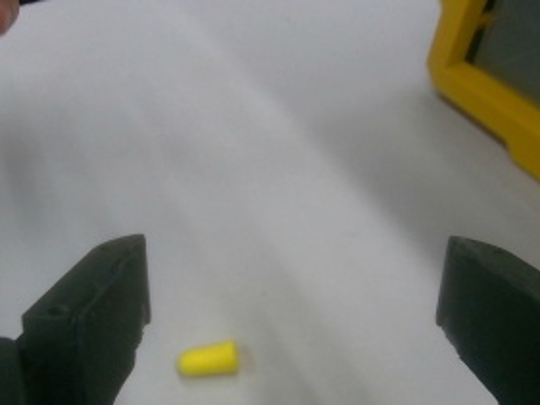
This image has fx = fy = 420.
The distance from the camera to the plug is sixteen centimetres.
